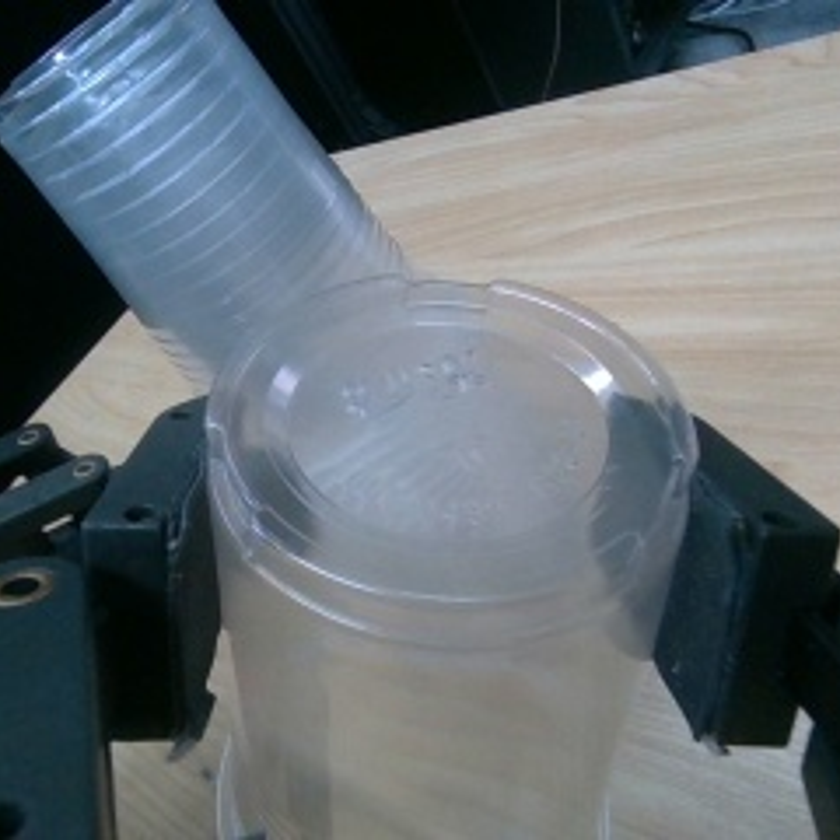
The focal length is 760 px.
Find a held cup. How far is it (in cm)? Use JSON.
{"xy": [183, 211], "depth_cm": 14.5}
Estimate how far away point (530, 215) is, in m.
0.378
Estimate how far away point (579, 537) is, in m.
0.077
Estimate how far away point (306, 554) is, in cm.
7.6
